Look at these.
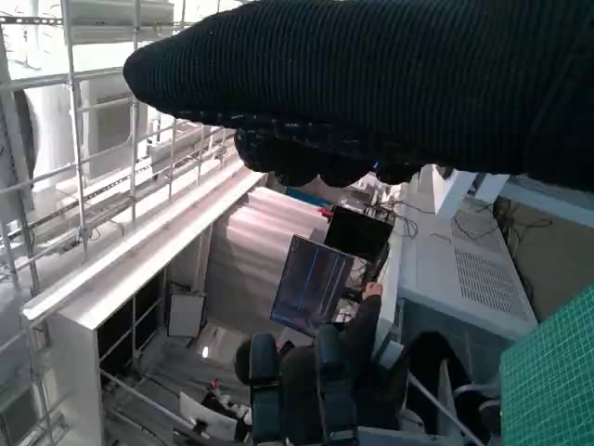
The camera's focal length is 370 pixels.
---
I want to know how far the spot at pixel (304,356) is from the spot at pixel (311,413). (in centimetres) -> 20cm
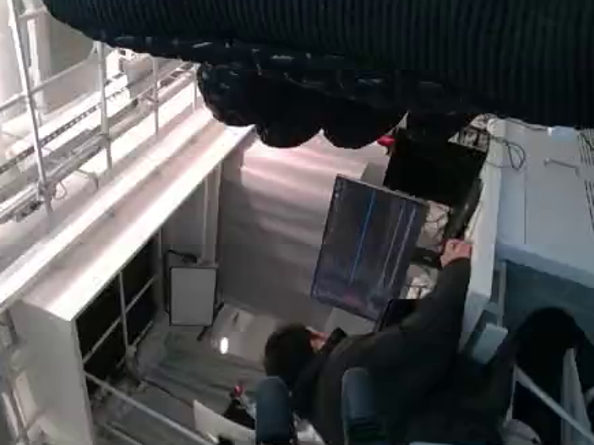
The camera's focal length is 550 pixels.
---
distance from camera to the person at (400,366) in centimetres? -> 106cm
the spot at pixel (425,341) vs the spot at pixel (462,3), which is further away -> the spot at pixel (425,341)
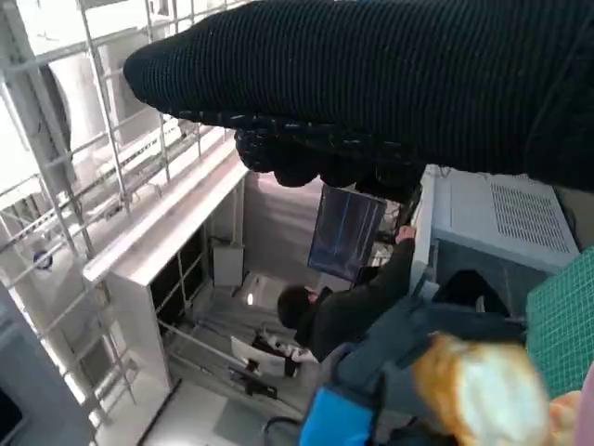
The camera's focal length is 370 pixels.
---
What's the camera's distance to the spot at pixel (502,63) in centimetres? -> 7cm
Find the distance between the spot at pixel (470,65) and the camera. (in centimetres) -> 7cm
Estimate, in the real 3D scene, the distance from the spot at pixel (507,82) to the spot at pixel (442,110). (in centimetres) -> 1cm
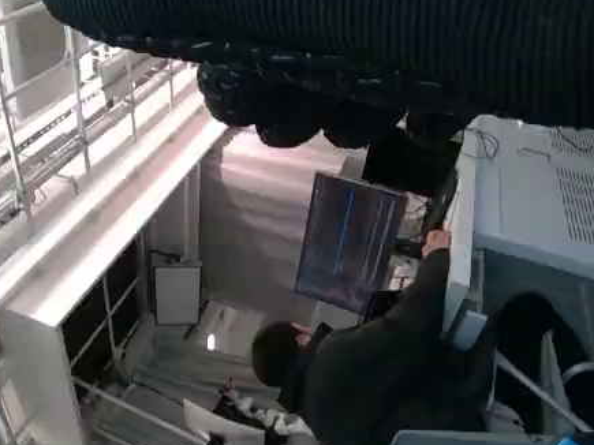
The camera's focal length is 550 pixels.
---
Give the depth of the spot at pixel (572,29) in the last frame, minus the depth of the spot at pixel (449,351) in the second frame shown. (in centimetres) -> -104cm
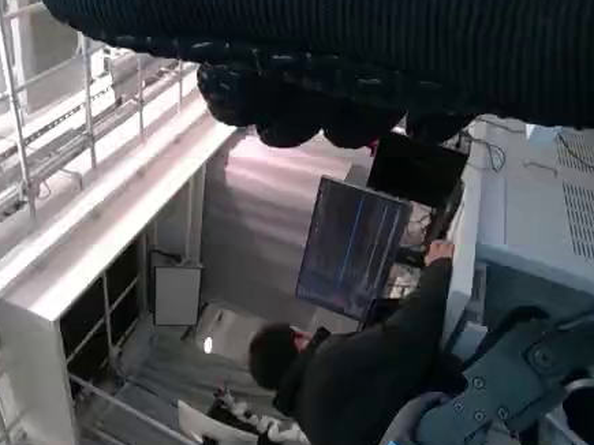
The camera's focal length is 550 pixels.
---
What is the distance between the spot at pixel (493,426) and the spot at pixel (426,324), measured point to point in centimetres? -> 107cm
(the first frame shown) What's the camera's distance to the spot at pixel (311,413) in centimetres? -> 136cm
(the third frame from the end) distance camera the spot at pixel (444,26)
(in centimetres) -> 7cm
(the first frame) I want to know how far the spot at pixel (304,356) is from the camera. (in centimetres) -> 143cm
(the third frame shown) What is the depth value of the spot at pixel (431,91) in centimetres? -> 7cm
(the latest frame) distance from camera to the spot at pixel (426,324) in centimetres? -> 123cm
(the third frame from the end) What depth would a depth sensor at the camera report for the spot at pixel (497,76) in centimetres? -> 7cm
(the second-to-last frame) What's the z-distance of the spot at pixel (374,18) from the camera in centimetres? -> 7cm
